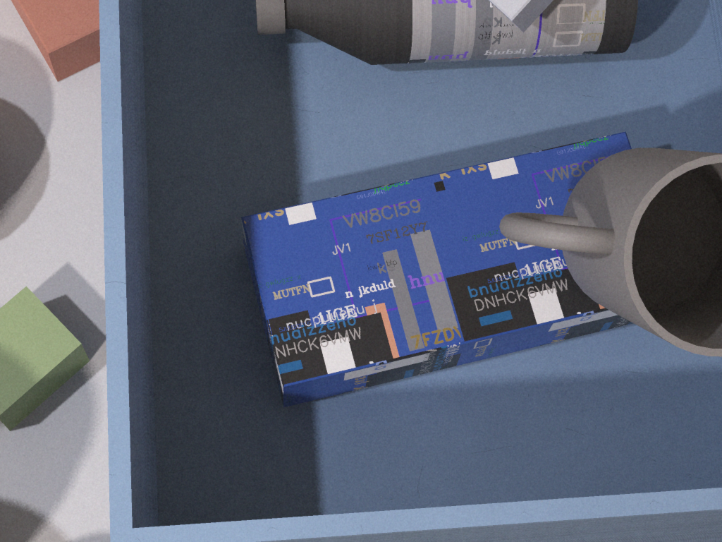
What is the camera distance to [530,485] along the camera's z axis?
0.652 m

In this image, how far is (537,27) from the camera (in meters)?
0.674

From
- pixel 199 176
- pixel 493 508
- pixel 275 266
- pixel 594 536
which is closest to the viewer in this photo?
pixel 493 508

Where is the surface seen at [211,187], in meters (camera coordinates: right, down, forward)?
(-0.071, -0.040, 0.691)

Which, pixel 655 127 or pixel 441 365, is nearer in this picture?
pixel 441 365

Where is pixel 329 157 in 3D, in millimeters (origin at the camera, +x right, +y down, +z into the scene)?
(-15, -54, 699)

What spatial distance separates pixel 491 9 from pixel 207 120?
146mm

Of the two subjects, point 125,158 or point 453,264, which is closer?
point 125,158

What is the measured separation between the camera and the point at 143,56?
711 millimetres

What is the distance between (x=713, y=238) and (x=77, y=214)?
292 mm

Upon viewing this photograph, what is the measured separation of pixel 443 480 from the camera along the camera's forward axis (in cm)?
65.1

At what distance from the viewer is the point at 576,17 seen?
673 mm

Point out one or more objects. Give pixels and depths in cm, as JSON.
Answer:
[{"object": "mug", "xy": [660, 246], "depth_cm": 63.5}]

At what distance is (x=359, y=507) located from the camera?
0.645m

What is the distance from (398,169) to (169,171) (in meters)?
0.109

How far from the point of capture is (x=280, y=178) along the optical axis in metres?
0.694

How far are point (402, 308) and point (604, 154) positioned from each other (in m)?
0.119

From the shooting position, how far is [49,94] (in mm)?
706
